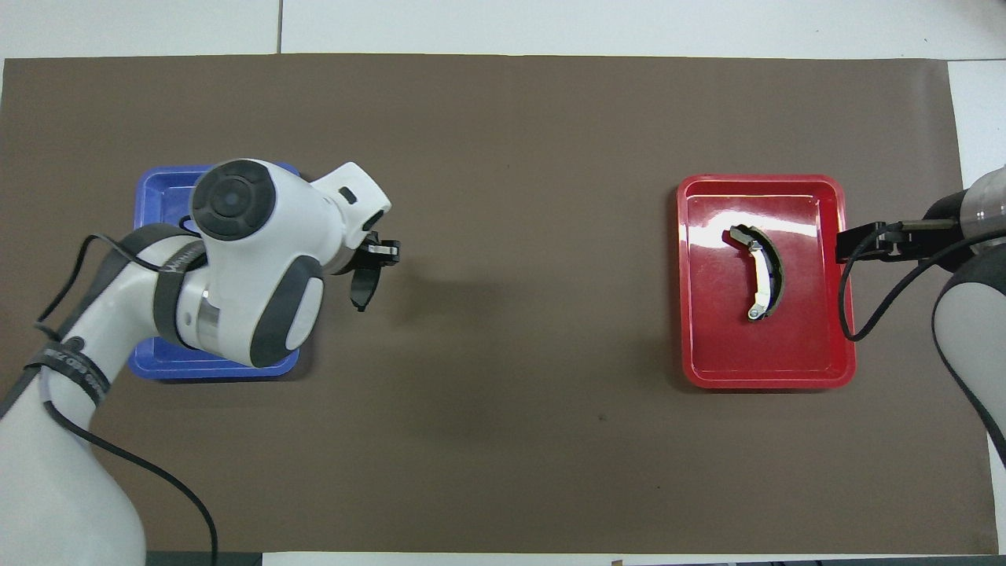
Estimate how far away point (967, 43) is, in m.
0.91
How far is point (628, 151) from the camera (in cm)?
88.5
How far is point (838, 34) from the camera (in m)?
0.91
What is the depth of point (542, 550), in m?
0.81
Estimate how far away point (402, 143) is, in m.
0.89
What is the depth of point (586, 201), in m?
0.88
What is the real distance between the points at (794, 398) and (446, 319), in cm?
55.8
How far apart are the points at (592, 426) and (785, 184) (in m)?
0.49
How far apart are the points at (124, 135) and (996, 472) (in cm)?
147.5
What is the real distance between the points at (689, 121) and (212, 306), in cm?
76.0
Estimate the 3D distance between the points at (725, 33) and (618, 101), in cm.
22.2
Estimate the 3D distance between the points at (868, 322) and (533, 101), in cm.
63.8
